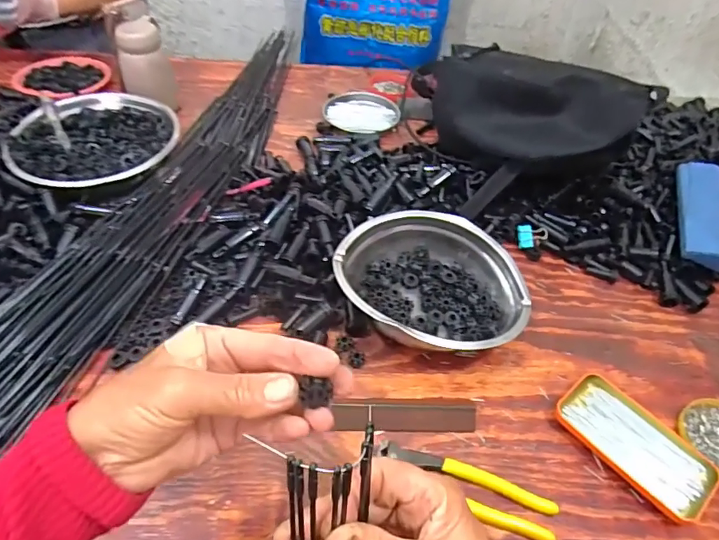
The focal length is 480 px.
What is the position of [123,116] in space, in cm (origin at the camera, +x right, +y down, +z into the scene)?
(-38.3, -24.9, 78.3)

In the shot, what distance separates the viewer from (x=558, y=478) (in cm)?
46.4

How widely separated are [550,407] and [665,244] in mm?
319

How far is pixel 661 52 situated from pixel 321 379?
1441 mm

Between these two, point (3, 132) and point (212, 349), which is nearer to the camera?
point (212, 349)

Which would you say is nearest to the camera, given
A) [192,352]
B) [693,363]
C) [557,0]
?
[192,352]

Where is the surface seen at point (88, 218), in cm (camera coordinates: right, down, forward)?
(-35.0, -6.7, 62.5)

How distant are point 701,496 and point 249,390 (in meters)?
0.456

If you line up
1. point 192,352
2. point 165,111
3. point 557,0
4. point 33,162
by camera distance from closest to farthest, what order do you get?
point 192,352 < point 33,162 < point 165,111 < point 557,0

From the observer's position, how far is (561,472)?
0.468 meters

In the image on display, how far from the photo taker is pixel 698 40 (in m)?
1.137

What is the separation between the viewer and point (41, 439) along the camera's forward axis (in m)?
0.237

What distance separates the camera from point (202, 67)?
1.034 m

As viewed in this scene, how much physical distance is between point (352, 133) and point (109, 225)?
1.366 ft

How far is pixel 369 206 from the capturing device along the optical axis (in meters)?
0.650

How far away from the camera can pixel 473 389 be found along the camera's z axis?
0.523 metres

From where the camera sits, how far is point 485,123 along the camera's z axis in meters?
0.683

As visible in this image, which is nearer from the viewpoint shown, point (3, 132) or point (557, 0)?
point (3, 132)

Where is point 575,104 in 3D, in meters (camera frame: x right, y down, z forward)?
(0.278, -0.213, 0.621)

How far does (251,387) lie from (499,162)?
0.562 metres

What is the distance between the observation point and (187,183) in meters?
0.648

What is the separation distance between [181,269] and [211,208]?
0.339 ft

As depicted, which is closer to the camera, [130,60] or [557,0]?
[130,60]
